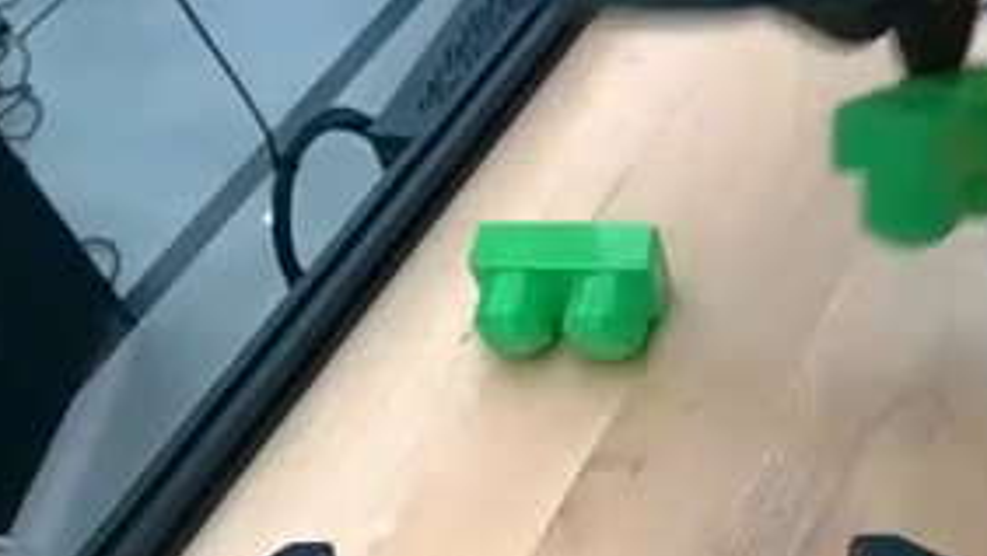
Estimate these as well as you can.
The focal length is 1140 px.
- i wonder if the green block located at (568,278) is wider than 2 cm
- yes
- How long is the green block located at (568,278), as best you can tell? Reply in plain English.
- It's 6.4 cm long.
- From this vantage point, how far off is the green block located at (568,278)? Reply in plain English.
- It's 38.0 cm away.
